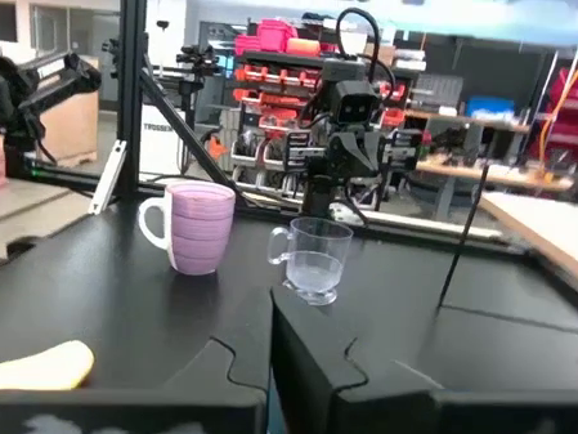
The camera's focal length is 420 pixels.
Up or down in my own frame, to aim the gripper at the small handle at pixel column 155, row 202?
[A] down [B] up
[A] down
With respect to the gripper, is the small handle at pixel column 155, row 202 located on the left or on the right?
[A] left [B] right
[A] left
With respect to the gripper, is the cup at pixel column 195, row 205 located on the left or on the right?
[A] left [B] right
[A] left
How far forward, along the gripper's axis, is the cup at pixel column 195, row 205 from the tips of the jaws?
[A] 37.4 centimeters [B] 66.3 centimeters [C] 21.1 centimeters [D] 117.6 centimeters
[A] 37.4 centimeters
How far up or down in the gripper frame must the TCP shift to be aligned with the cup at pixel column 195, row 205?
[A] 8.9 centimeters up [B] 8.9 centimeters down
[B] 8.9 centimeters down
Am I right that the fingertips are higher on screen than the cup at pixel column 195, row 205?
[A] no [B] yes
[A] no
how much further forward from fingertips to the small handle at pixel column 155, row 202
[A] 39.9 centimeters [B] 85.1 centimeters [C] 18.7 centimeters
[A] 39.9 centimeters
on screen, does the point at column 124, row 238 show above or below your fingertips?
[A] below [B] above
[B] above
